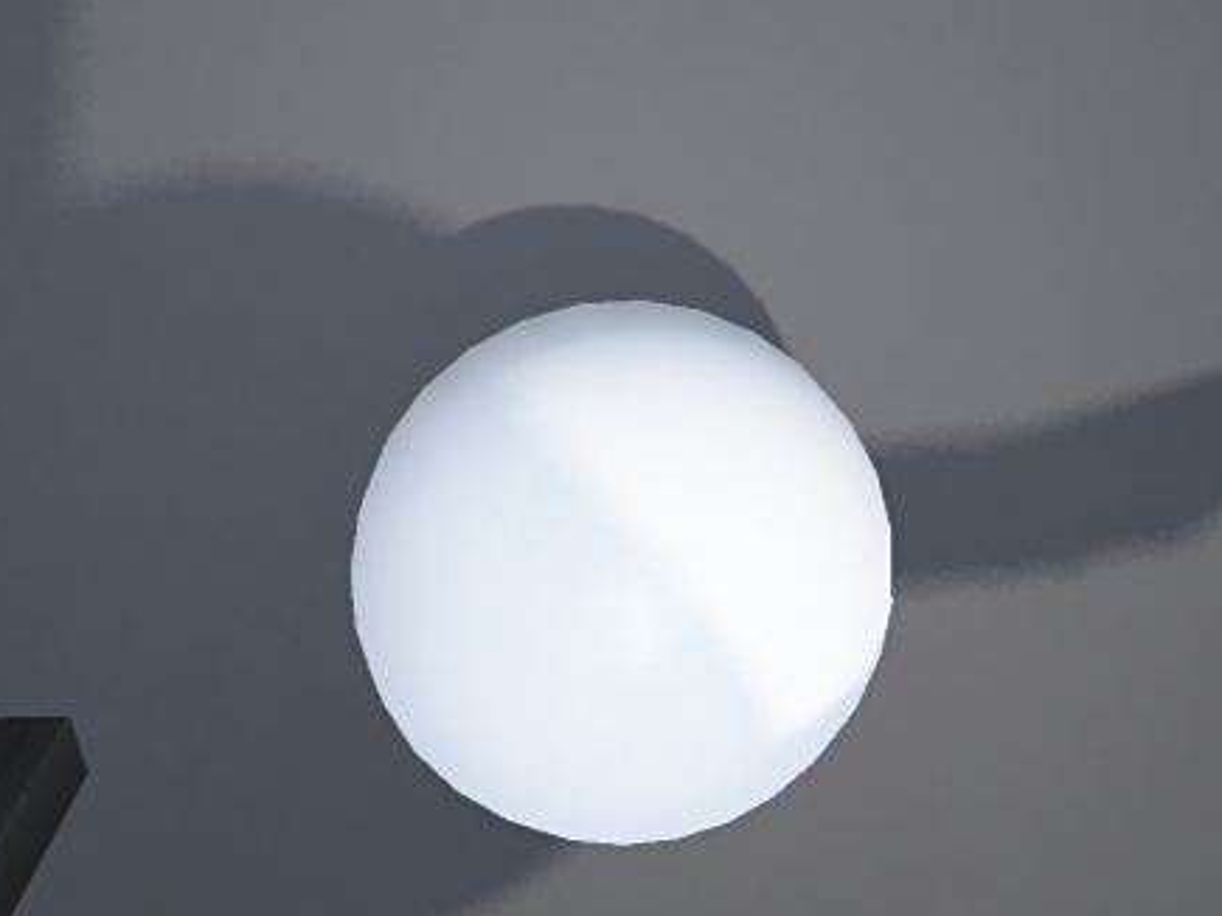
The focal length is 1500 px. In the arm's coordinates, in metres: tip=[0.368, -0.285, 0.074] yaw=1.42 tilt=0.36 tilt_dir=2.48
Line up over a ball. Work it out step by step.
Ball: at (622, 571)
Spot straight below the gripper: (885, 631)
Offset right in the image ≈ -0.020 m
Offset up in the image ≈ 0.010 m
Image right, in the arm's axes = (cos(yaw), sin(yaw)) = (cos(1.42), sin(1.42)) = (0.150, 0.989)
Image up, in the arm's axes = (-sin(yaw), cos(yaw)) = (-0.989, 0.150)
Move = offset right * image right + offset up * image up = -0.020 * (0.150, 0.989) + 0.010 * (-0.989, 0.150) = (-0.013, -0.018) m
New position = tip + move = (0.368, -0.285) + (-0.013, -0.018) = (0.355, -0.303) m
Length of the move = sqrt((-0.013)^2 + (-0.018)^2) = 0.022 m
Lined up before moving (within 0.02 m)? 0.022 >= 0.02, so no
